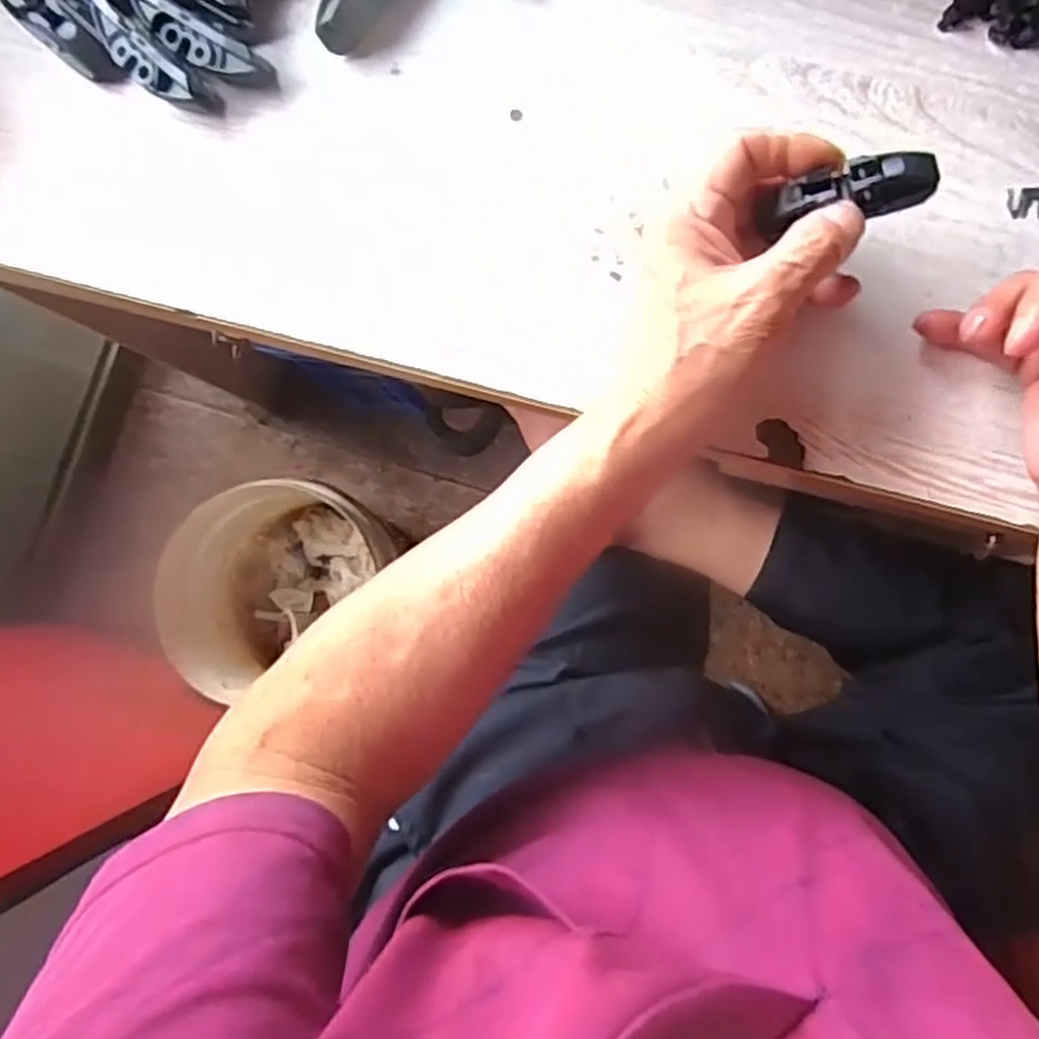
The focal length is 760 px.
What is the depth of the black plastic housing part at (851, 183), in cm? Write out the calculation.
Edges: (754, 215), (939, 171)
True span ≈ 7.8 cm
Span in the image = √((939 − 754)² + (215 − 171)²) = 190 px
Depth = focal length × true span ÷ span in the image = 760 × 7.8 ÷ 190 = 31.2 cm
